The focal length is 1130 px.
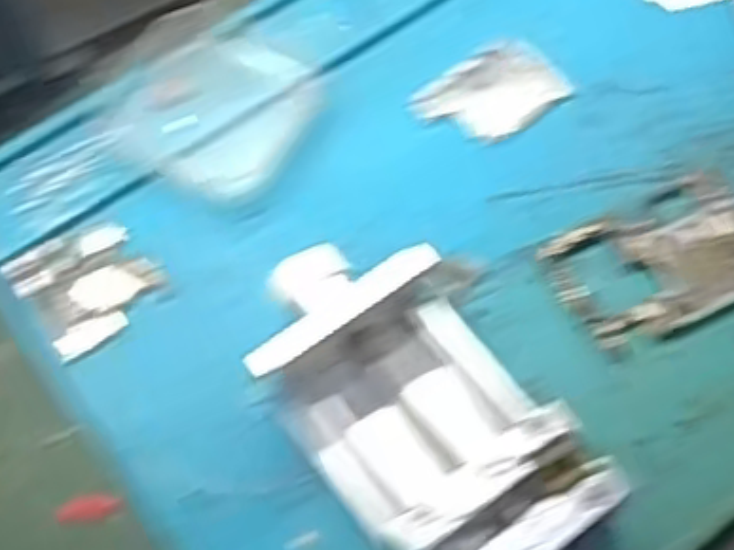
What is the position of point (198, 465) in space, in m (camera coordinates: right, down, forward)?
(-0.050, 0.057, 0.342)

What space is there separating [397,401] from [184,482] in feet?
0.219

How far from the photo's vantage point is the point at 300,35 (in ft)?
1.348

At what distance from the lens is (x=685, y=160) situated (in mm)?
383

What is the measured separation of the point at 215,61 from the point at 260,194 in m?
0.057

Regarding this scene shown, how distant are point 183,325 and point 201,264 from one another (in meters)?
0.021

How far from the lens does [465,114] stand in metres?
0.396

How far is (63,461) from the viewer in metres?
0.350

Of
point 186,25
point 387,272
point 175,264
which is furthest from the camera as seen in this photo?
point 186,25

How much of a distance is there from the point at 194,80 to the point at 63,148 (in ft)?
0.165

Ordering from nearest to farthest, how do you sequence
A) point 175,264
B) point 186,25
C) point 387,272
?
1. point 387,272
2. point 175,264
3. point 186,25

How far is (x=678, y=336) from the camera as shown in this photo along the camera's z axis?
1.154 ft

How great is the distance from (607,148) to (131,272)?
0.166 m

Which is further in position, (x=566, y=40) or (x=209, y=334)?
(x=566, y=40)

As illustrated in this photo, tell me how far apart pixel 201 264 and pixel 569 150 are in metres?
0.131

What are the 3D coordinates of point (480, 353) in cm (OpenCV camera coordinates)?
(3.5, 2.4, 34.4)

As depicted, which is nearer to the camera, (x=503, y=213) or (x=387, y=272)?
(x=387, y=272)

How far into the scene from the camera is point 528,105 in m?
0.400

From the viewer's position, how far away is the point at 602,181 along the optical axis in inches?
15.08

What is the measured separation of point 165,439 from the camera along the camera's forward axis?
1.143ft

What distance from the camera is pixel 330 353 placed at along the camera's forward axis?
345 mm

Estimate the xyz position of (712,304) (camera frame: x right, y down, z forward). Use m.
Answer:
(0.111, 0.009, 0.356)

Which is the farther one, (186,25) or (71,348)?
(186,25)
